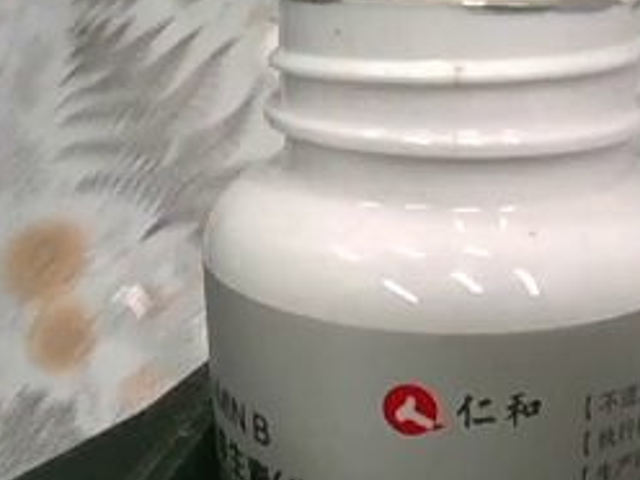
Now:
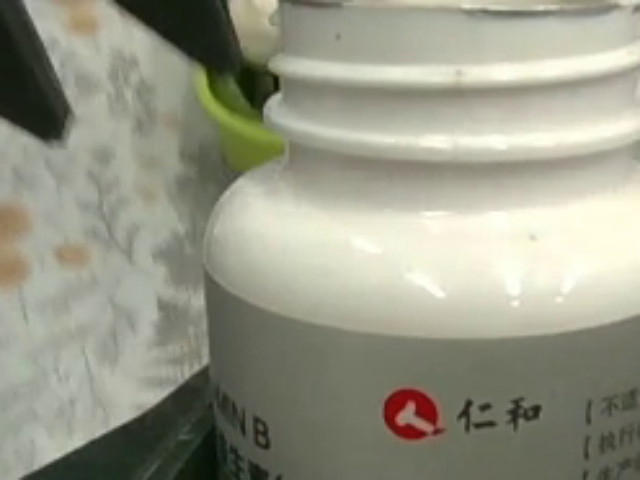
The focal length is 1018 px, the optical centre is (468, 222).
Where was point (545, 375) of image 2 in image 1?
moved
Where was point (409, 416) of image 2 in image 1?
moved
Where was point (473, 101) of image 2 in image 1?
moved
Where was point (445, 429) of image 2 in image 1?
moved
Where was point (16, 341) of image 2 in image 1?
out of view
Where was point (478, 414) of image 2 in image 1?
moved
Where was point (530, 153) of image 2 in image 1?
moved
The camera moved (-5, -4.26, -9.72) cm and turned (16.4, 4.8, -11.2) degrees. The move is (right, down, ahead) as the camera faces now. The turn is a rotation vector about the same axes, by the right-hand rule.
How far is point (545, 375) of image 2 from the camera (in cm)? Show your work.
Same point in image 1: it moved, so can't triangulate
Depth by eye ≈ 8.0 cm
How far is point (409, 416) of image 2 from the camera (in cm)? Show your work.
Same point in image 1: it moved, so can't triangulate
Depth by eye ≈ 8.0 cm
